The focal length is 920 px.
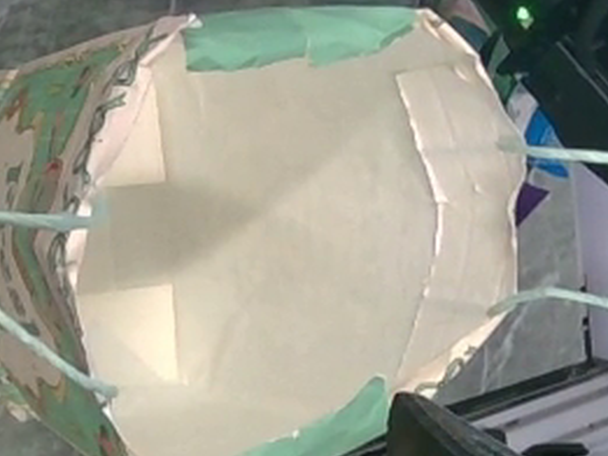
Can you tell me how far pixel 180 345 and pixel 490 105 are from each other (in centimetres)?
28.4

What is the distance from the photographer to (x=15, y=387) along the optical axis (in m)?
0.483

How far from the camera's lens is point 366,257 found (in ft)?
1.530

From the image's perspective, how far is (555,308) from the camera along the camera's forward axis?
854 mm

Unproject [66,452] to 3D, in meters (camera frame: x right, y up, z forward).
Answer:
(-0.146, -0.138, 0.541)

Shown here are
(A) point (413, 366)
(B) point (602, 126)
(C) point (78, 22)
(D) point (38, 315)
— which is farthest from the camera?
(C) point (78, 22)

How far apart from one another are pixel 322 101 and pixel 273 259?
109mm

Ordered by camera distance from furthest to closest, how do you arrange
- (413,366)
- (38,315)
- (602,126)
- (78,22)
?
(78,22), (602,126), (413,366), (38,315)

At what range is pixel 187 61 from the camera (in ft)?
1.063

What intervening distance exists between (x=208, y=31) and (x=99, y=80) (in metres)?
0.042

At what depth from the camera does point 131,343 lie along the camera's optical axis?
0.575 meters

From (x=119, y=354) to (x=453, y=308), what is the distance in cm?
24.5

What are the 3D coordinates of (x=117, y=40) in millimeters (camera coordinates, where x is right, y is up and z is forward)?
(-71, 71, 346)

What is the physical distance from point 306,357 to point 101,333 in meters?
0.148

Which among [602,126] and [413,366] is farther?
[602,126]

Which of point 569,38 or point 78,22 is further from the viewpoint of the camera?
point 78,22

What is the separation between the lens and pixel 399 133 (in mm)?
437

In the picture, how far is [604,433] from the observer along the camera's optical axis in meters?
0.889

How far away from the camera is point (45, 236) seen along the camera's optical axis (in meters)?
0.301

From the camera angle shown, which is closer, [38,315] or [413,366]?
[38,315]

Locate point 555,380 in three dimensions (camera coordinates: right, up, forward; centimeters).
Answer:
(22.7, -14.1, 86.0)

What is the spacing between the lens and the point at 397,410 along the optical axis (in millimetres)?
151

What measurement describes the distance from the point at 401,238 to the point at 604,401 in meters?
0.525
